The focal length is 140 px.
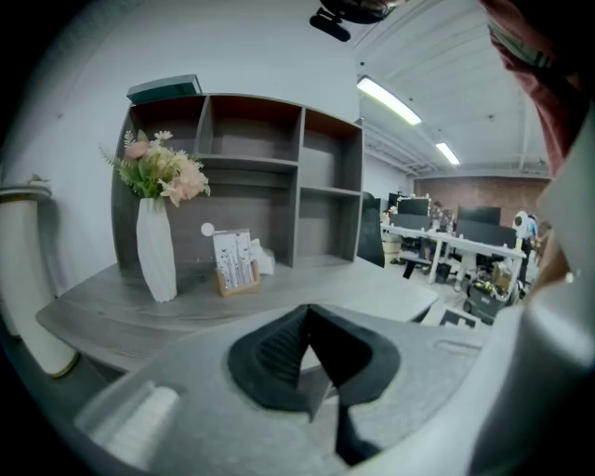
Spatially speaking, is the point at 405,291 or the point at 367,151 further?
the point at 367,151

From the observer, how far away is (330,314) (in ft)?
0.28

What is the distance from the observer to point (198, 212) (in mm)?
431

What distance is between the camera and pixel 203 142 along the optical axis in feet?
1.05

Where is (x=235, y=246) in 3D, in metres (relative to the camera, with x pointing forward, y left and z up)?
(0.310, 0.155, -0.025)

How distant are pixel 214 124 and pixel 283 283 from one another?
584mm

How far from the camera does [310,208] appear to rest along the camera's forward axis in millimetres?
569

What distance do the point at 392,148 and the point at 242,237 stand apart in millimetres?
4129

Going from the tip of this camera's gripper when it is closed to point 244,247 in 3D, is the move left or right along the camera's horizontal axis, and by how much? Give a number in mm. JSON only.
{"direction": "left", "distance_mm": 147}

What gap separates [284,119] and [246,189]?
29.7 centimetres

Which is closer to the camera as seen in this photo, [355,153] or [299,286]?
[299,286]

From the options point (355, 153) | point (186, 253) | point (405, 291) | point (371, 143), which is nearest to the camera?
point (405, 291)

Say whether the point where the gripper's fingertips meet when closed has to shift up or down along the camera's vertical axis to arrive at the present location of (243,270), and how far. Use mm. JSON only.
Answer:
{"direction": "down", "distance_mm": 28}

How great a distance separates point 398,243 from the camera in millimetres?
2524

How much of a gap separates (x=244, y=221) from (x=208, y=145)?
11.66 inches

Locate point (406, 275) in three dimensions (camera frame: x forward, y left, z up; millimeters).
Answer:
(902, -793, -301)

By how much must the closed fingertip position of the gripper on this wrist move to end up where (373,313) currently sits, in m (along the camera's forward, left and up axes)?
(0.127, -0.131, -0.099)

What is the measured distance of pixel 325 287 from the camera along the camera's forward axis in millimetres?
340

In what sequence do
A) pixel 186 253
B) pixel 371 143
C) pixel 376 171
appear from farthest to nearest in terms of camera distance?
pixel 376 171
pixel 371 143
pixel 186 253

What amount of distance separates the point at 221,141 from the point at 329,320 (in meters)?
0.60

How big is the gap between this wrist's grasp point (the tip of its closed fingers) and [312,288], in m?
0.24

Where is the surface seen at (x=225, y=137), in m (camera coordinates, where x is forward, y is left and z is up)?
(0.410, 0.278, 0.359)

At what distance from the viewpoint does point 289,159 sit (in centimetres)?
49.7

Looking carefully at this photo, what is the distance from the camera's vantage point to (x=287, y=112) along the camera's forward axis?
392 mm

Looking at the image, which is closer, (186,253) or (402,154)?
(186,253)

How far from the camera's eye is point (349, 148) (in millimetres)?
530

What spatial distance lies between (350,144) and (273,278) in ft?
1.97
